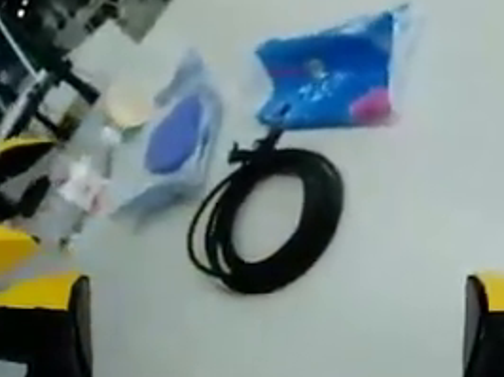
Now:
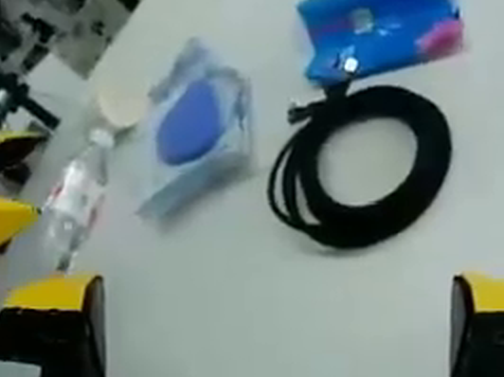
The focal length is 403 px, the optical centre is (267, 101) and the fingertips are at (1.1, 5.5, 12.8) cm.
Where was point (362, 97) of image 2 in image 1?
[284, 155]
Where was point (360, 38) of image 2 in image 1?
[307, 90]
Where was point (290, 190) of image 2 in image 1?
[212, 235]
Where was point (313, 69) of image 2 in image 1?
[265, 112]
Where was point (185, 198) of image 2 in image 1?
[154, 208]
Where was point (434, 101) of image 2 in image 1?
[339, 170]
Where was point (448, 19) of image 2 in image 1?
[380, 86]
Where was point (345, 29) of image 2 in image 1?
[299, 76]
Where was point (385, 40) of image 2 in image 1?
[324, 98]
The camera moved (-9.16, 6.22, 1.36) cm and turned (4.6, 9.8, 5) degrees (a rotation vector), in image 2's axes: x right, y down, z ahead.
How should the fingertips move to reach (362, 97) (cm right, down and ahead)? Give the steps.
In image 1: (284, 155)
Lens distortion: small
With the camera's turn undone = (284, 155) rotated by (-4.6, -9.8, -5) degrees = (221, 190)
Parallax in x = 221 - 362 = -141 px
Pixels from centre = 221 - 267 = -46 px
Depth = (focal length · move right - pixels from centre · move ahead) / parallax = (403 · (-9.16) - (-46) · 1.36) / (-141) = (-3691.48 - (-62.56)) / (-141) = -3628.92 / (-141) = 25.7 cm
Right of the camera ≈ 6.2 cm
Down from the camera ≈ -0.2 cm
From the fingertips = (right, down, depth) - fingertips = (6.2, -0.2, 25.7) - (1.1, 5.5, 12.8) = (5.1, -5.7, 12.9) cm
Between the fingers? no
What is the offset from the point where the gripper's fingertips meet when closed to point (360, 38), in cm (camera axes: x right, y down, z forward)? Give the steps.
In image 1: (307, 90)
Lens distortion: small
With the camera's turn undone = (307, 90) rotated by (-4.6, -9.8, -5) degrees = (238, 122)
Parallax in x = 238 - 360 = -122 px
Pixels from centre = 238 - 267 = -29 px
Depth = (focal length · move right - pixels from centre · move ahead) / parallax = (403 · (-9.16) - (-29) · 1.36) / (-122) = (-3691.48 - (-39.44)) / (-122) = -3652.04 / (-122) = 29.9 cm
Right of the camera ≈ 7.1 cm
Down from the camera ≈ -4.8 cm
From the fingertips = (right, down, depth) - fingertips = (7.1, -4.8, 29.9) - (1.1, 5.5, 12.8) = (6.0, -10.3, 17.1) cm
Between the fingers? no
